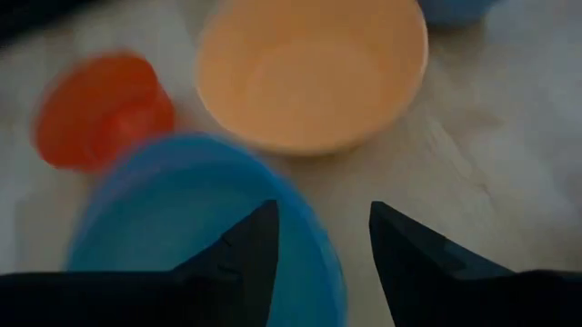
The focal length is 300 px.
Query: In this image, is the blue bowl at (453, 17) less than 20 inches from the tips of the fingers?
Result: yes
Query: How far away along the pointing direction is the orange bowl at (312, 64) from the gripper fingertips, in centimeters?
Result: ~20.1 centimeters
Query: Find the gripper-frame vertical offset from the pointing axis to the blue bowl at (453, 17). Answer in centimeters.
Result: up by 8.7 centimeters
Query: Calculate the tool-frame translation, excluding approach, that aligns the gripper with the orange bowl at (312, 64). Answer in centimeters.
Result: right by 0.7 centimeters, up by 4.7 centimeters
